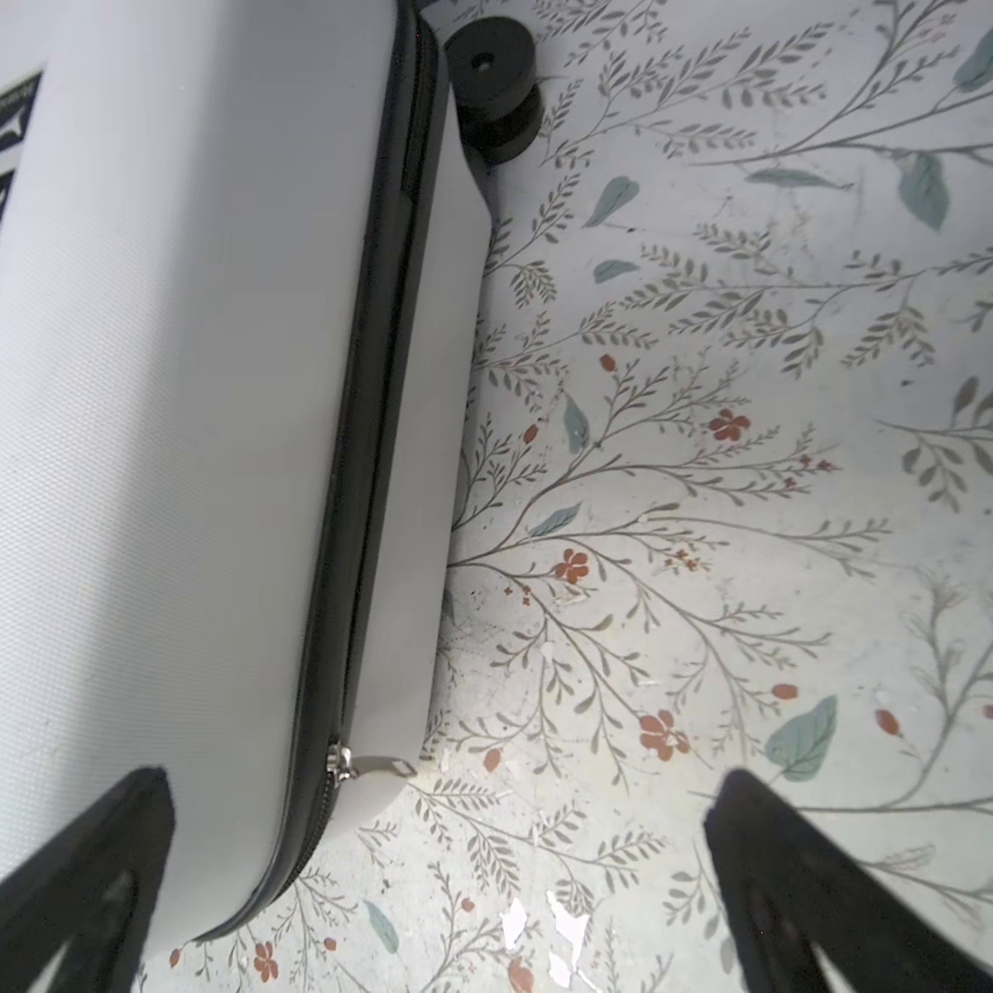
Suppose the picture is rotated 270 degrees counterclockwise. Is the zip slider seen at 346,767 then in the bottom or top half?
Top.

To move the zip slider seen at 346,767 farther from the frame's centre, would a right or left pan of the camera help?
Right.

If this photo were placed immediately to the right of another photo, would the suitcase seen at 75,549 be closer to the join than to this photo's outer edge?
Yes.

